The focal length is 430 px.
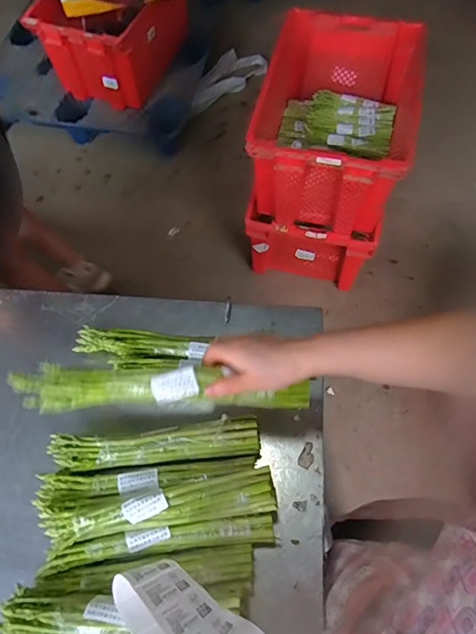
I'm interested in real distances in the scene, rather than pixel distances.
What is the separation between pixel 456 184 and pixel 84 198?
1.440 meters

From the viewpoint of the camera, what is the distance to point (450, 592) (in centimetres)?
24.0

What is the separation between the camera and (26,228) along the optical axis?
131.2cm

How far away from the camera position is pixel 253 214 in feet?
4.442

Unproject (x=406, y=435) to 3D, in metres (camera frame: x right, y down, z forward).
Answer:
(0.496, 0.350, 1.256)

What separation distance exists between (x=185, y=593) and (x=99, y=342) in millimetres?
354

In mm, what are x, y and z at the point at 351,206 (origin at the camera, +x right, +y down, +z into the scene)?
(308, -300, 1195)

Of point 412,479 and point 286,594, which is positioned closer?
point 286,594

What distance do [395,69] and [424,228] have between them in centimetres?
51.7

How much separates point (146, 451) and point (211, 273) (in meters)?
1.152

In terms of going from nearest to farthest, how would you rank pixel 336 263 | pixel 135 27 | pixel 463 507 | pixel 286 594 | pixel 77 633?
pixel 77 633, pixel 286 594, pixel 463 507, pixel 336 263, pixel 135 27

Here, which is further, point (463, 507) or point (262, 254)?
point (262, 254)

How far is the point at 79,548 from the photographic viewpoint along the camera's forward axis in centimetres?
48.5

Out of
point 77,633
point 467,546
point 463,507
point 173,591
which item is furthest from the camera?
point 463,507

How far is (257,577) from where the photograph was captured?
1.631ft

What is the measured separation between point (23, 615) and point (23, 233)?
44.60 inches

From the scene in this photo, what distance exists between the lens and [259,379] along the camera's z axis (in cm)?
45.9

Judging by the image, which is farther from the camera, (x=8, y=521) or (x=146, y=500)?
(x=8, y=521)

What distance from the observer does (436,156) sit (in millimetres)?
1706

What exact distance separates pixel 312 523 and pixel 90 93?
1.793m

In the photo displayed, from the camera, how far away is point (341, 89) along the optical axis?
1455 millimetres

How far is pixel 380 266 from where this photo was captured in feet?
5.100

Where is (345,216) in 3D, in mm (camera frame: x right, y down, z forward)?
(312, -289, 1271)
